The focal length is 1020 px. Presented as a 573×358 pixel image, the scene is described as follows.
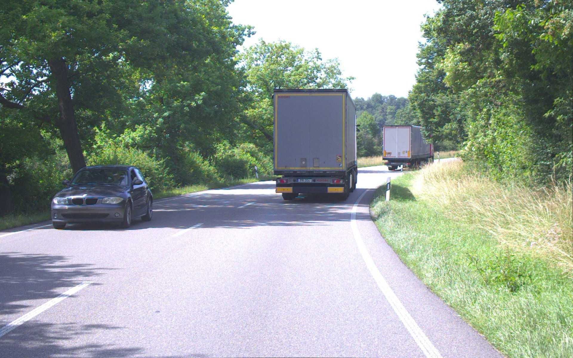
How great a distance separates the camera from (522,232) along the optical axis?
17734 mm

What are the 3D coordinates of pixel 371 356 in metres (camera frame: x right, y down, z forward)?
(0.68, 1.42, 8.07)

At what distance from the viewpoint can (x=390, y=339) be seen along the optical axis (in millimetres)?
8869

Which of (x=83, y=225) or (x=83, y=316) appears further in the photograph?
(x=83, y=225)

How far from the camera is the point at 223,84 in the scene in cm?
5228

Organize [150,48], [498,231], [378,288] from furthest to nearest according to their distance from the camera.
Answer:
[150,48], [498,231], [378,288]

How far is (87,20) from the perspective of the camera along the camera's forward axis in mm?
25889

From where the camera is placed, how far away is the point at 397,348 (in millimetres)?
8494

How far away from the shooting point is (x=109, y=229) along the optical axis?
73.9 feet

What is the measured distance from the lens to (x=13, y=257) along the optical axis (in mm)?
16274

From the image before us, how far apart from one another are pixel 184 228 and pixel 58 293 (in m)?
10.9

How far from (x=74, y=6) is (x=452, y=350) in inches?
779

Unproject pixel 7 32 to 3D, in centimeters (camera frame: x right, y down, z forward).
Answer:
(-784, -400, 2891)

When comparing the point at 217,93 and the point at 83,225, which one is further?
the point at 217,93

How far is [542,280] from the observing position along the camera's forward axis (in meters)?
11.8

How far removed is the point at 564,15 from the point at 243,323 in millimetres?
12299

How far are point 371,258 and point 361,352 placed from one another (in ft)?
25.9

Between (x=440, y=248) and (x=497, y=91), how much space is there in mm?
24404

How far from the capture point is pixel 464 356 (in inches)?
320

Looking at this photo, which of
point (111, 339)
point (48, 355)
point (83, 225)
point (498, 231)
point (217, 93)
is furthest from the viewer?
point (217, 93)

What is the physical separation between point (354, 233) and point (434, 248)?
18.1 ft

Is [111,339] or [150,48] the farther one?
[150,48]

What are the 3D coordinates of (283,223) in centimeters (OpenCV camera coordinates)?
(-4, 114, 2477)
